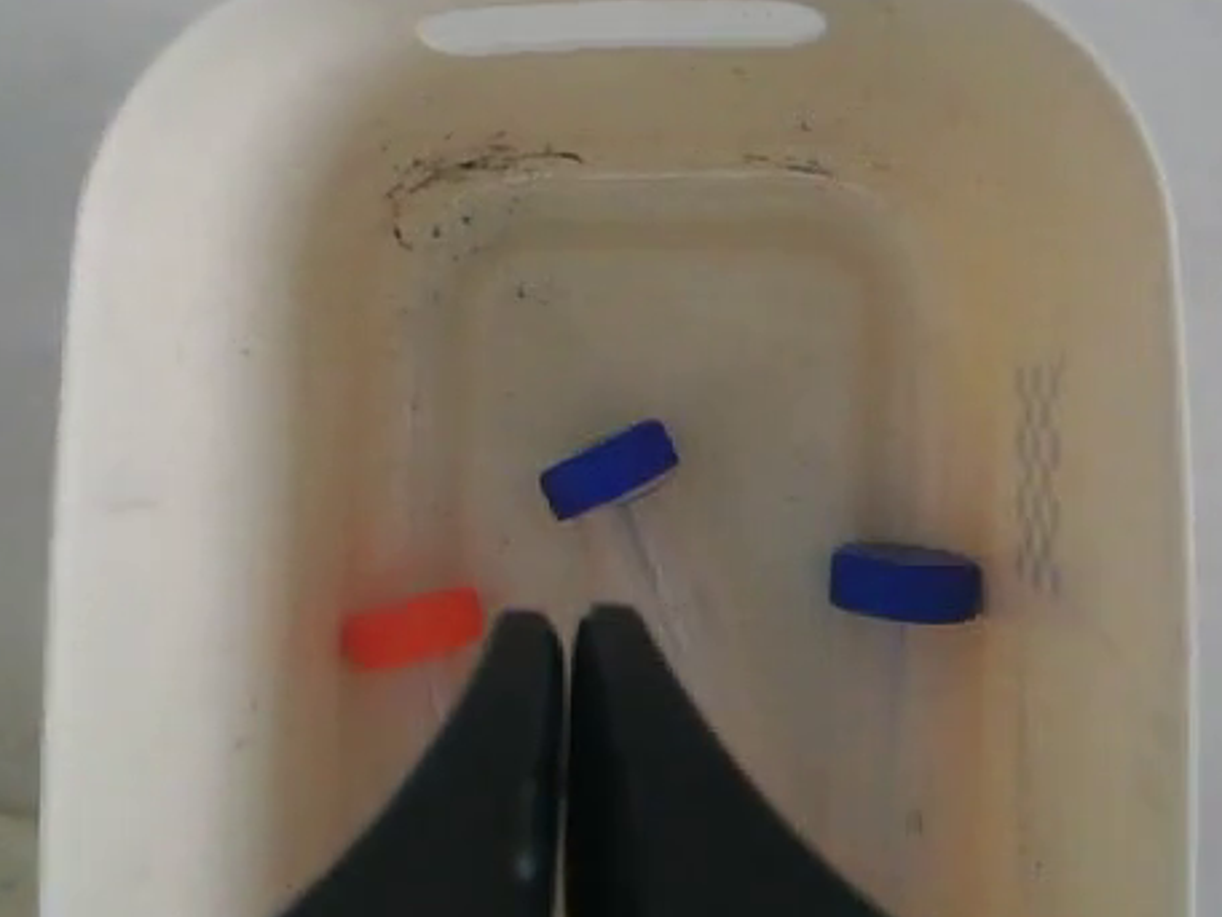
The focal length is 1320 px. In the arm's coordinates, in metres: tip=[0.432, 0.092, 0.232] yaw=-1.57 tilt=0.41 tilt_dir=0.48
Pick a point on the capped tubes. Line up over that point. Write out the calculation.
Capped tubes: at (609, 470)
Going straight down, the gripper lands at: (725, 485)
Gap right in the image ≈ -0.027 m
Gap up in the image ≈ 0.005 m
Image right, in the arm's axes = (cos(yaw), sin(yaw)) = (cos(-1.57), sin(-1.57)) = (0.001, -1.000)
Image up, in the arm's axes = (-sin(yaw), cos(yaw)) = (1.000, 0.001)
Move = gap right × image right + gap up × image up = -0.027 × (0.001, -1.000) + 0.005 × (1.000, 0.001) = (0.005, 0.027) m
New position = tip + move = (0.432, 0.092) + (0.005, 0.027) = (0.437, 0.119) m
Length of the move = √(0.005² + 0.027²) = 0.027 m
Lined up to begin with (within 0.02 m)? 0.027 ≥ 0.02, so no
